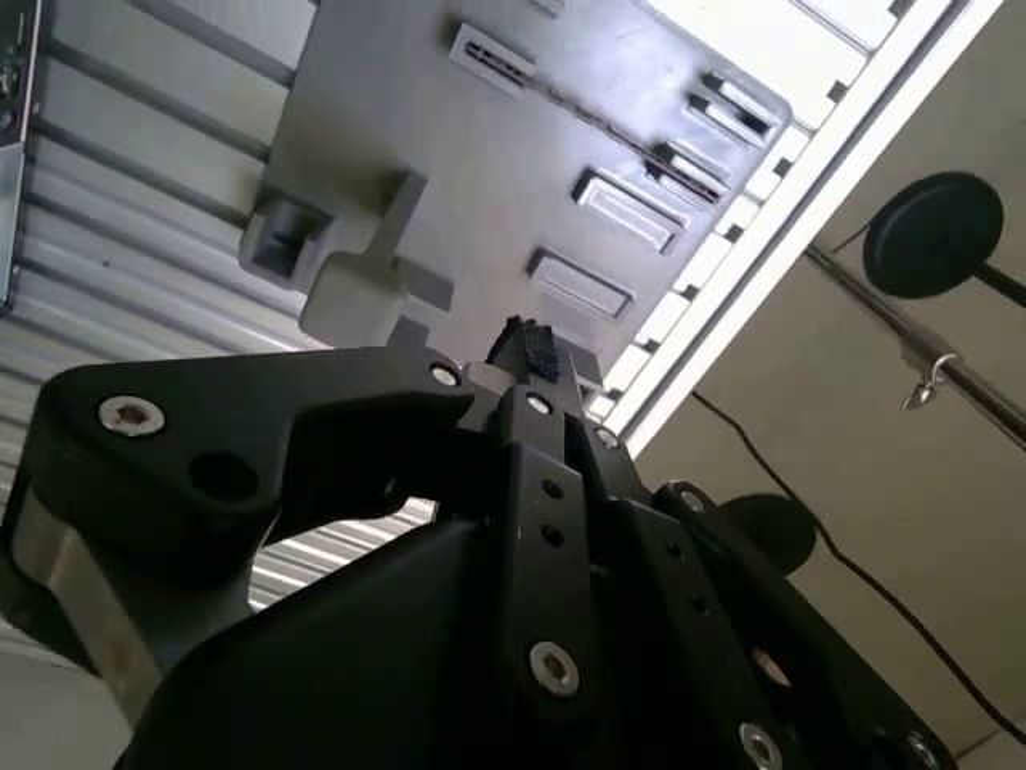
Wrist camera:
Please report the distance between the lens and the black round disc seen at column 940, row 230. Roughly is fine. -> 44 inches.
